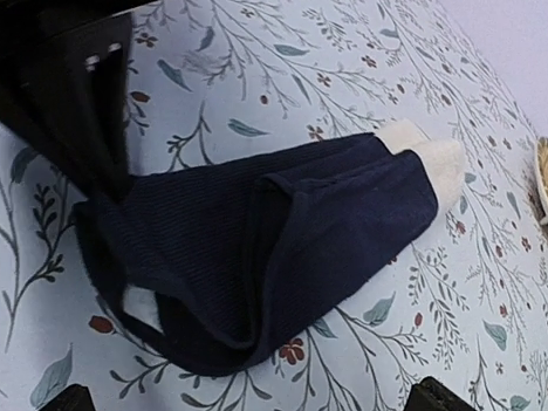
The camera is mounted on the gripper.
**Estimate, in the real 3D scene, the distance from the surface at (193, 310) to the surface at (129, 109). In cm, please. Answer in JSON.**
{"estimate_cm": 12.1}

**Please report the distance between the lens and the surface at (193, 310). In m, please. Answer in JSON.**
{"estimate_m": 0.166}

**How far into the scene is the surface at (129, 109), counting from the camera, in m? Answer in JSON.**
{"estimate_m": 0.213}

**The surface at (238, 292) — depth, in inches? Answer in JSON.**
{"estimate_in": 7.2}

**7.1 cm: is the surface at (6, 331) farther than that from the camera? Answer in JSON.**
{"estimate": true}

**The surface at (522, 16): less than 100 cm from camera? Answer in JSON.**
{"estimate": true}

